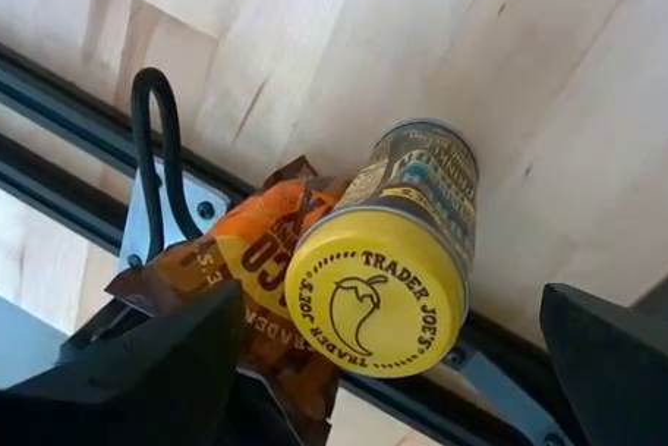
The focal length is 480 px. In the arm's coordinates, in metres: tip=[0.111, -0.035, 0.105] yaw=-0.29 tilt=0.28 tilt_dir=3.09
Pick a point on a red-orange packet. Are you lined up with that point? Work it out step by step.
Red-orange packet: at (257, 253)
Where the gripper would land: (392, 276)
Offset right in the image ≈ -0.051 m
Offset up in the image ≈ -0.014 m (measured parallel to the ground, though from here the point appears above the landing spot)
Image right, in the arm's axes = (cos(yaw), sin(yaw)) = (cos(-0.29), sin(-0.29)) = (0.958, -0.286)
Image up, in the arm's axes = (-sin(yaw), cos(yaw)) = (0.286, 0.958)
Move = offset right * image right + offset up * image up = -0.051 * (0.958, -0.286) + (-0.014) * (0.286, 0.958) = (-0.053, 0.001) m
Target = tip + move = (0.111, -0.035) + (-0.053, 0.001) = (0.058, -0.034) m
Length of the move = sqrt((-0.053)^2 + 0.001^2) = 0.053 m
Lined up (within 0.02 m)? 0.053 >= 0.02, so no
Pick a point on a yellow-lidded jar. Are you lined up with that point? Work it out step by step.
Yellow-lidded jar: at (383, 294)
Where the gripper would land: (392, 276)
Offset right in the image ≈ -0.002 m
Offset up in the image ≈ -0.006 m
Image right, in the arm's axes = (cos(yaw), sin(yaw)) = (cos(-0.29), sin(-0.29)) = (0.958, -0.286)
Image up, in the arm's axes = (-sin(yaw), cos(yaw)) = (0.286, 0.958)
Move = offset right * image right + offset up * image up = -0.002 * (0.958, -0.286) + (-0.006) * (0.286, 0.958) = (-0.004, -0.005) m
Target = tip + move = (0.111, -0.035) + (-0.004, -0.005) = (0.107, -0.040) m
Length of the move = sqrt((-0.004)^2 + (-0.005)^2) = 0.006 m
Lined up (within 0.02 m)? 0.006 < 0.02, so yes
